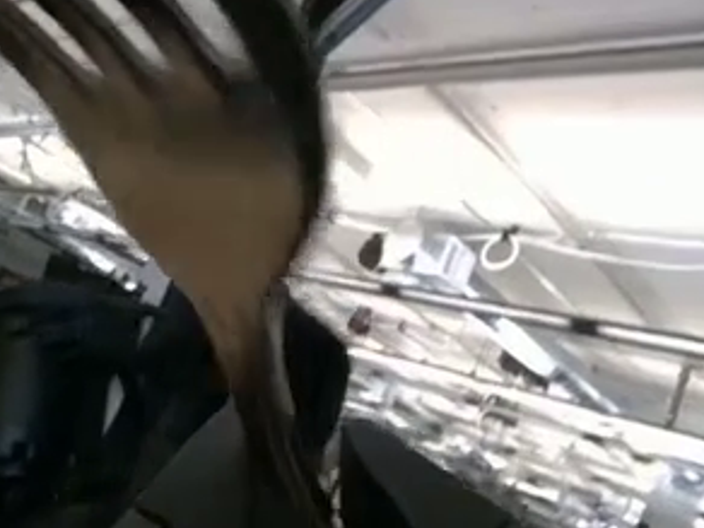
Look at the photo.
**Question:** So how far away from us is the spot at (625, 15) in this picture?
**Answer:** 2.74 metres

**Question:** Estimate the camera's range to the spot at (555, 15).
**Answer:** 2.88 metres

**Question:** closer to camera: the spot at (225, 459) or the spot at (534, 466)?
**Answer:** the spot at (225, 459)

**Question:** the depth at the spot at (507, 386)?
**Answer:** 4.95 metres

